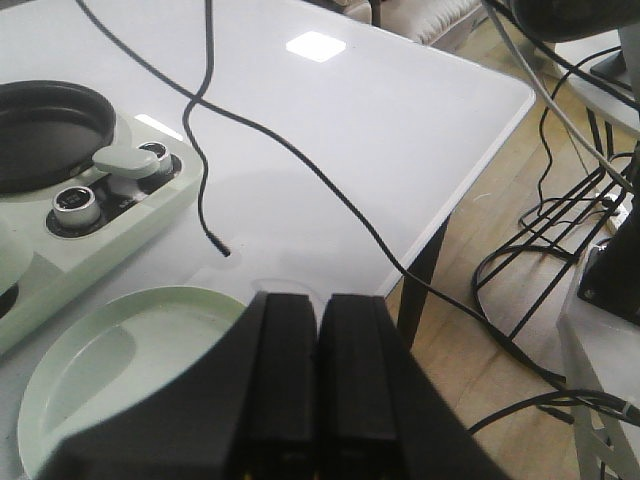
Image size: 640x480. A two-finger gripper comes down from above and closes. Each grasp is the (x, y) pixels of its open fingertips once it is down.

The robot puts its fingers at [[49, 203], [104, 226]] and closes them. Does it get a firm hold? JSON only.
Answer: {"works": true}

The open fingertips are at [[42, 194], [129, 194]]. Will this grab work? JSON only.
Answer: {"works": false, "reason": "slips"}

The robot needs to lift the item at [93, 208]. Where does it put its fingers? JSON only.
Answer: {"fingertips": [[33, 214], [123, 213]]}

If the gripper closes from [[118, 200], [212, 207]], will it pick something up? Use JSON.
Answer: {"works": false, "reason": "slips"}

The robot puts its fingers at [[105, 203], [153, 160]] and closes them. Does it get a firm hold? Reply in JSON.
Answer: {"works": true}

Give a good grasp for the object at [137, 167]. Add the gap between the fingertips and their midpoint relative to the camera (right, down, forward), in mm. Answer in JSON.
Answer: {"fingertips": [[87, 186], [172, 175]], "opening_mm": 72, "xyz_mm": [-170, -33, 442]}

